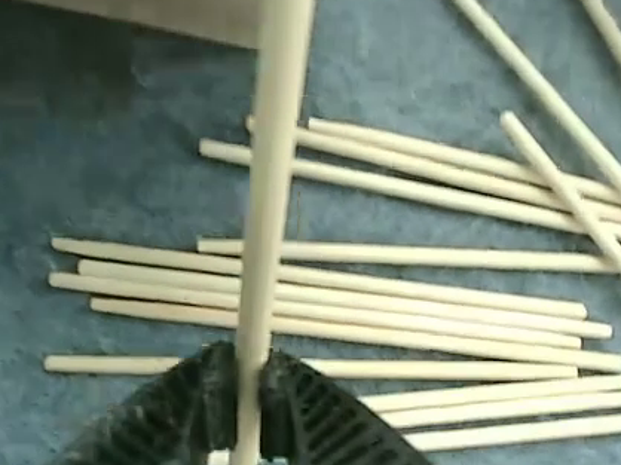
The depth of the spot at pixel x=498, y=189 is 24.0 cm.
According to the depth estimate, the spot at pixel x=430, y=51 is 24.5 cm from the camera.
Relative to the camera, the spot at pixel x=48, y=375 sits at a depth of 24.6 cm.
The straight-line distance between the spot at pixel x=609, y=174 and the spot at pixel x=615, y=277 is 3.7 cm.
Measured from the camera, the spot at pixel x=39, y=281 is 24.7 cm away.
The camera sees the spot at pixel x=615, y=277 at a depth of 24.3 cm.
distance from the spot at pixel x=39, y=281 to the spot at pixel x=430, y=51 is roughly 16.7 cm
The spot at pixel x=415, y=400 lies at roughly 24.1 cm from the camera.
